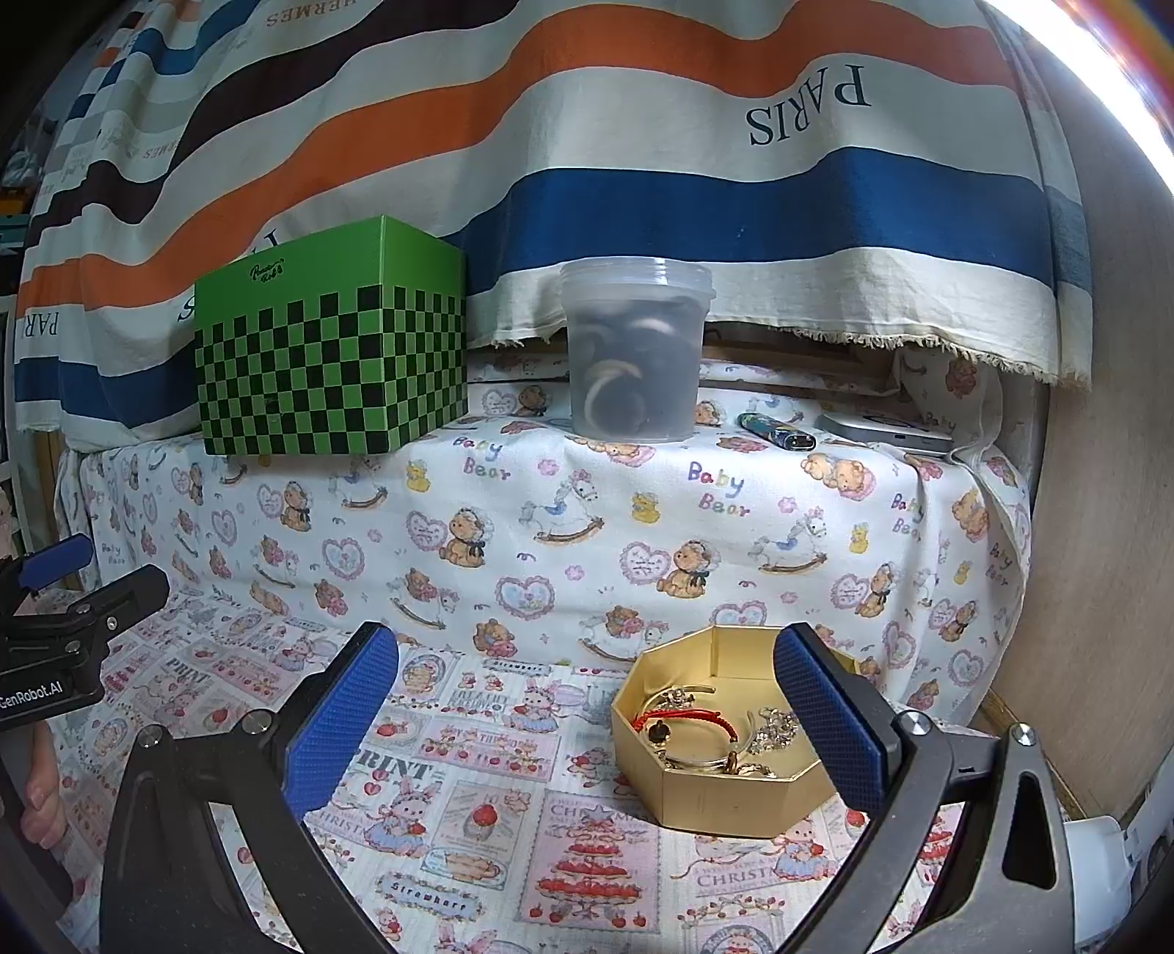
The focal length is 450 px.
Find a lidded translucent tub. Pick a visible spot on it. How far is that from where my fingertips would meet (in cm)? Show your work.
Where the fingertips would meet: at (591, 618), depth ≈ 12.9 cm
Lidded translucent tub: at (634, 348), depth ≈ 23.6 cm
Ahead = object depth - fingertip depth = 23.6 - 12.9 = 10.7 cm
Right of the fingertips ≈ 2.5 cm
Down from the fingertips ≈ -11.6 cm
Distance = √(ahead² + right² + down²) = √(10.7² + 2.5² + (-11.6)²) = 16.0 cm
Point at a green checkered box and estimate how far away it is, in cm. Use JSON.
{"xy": [330, 344], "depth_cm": 20.9}
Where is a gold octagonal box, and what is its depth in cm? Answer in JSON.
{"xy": [723, 795], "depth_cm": 14.0}
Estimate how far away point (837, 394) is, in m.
0.320
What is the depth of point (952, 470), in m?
0.215
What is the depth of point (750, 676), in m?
0.248
